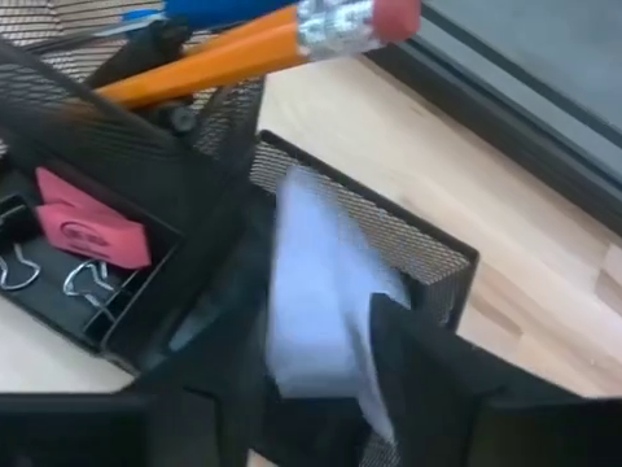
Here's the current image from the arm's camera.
Camera-to-point at (586, 352) range? I need it in cm. Just the number. 23.0
Give me the depth of the point at (621, 262). I need it in cm. Just the number. 26.0
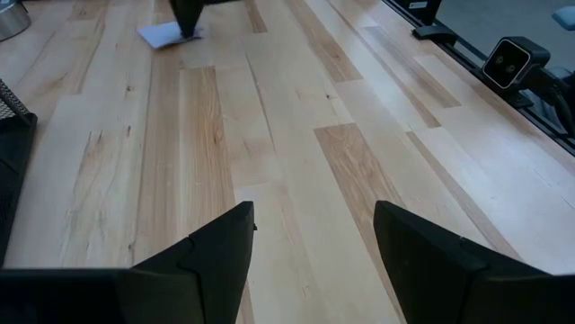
Camera-to-point at (510, 209) range? I need it in cm. Just the number. 23.9
Give me the depth of the point at (304, 202). I need it in cm. Just the number. 23.9
